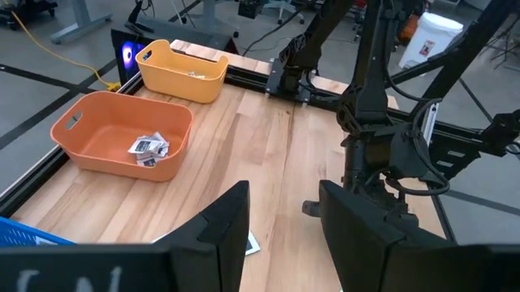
sideways alignment to the blue plastic basket at <19, 235> (centimetres)	31.8 to the left
the blue plastic basket at <19, 235> camera range (centimetres)	32.9
Camera frame vertical offset sign from the gripper's centerline for the blue plastic basket at <19, 235>	down
